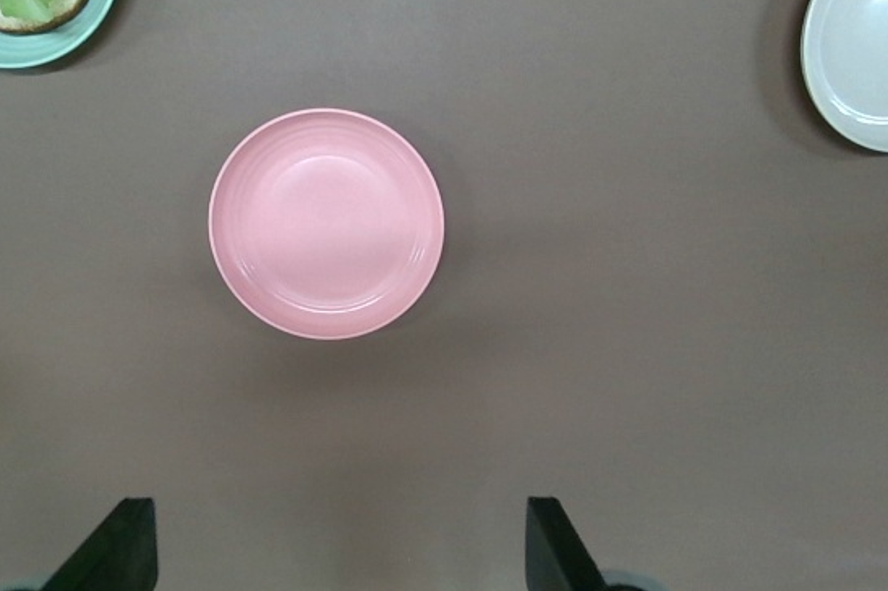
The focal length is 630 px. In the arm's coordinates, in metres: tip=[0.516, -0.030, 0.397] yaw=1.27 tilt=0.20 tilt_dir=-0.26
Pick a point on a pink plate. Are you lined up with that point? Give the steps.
Pink plate: pixel (324, 211)
Where the gripper would land: (366, 217)
Gap right in the picture: about -0.035 m
Gap up in the picture: about 0.006 m
Picture right, in the arm's axes = (cos(yaw), sin(yaw)) = (cos(1.27), sin(1.27)) = (0.296, 0.955)
Picture up, in the arm's axes = (-sin(yaw), cos(yaw)) = (-0.955, 0.296)
Move = gap right * picture right + gap up * picture up = -0.035 * (0.296, 0.955) + 0.006 * (-0.955, 0.296) = (-0.016, -0.032) m
New position = tip + move = (0.516, -0.030) + (-0.016, -0.032) = (0.500, -0.062) m
Length of the move = sqrt((-0.016)^2 + (-0.032)^2) = 0.036 m
Lined up (within 0.02 m)? 0.036 >= 0.02, so no
